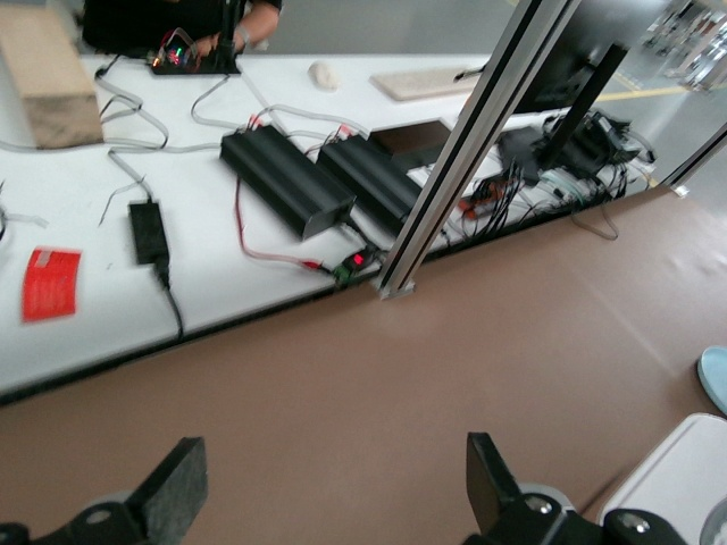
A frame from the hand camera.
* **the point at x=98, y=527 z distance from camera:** 3.9 in.
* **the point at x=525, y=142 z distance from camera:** 48.2 in.
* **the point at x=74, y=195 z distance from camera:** 26.5 in.
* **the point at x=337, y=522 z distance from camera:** 20.0 in.
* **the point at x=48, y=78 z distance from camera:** 26.8 in.
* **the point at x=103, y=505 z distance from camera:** 4.2 in.
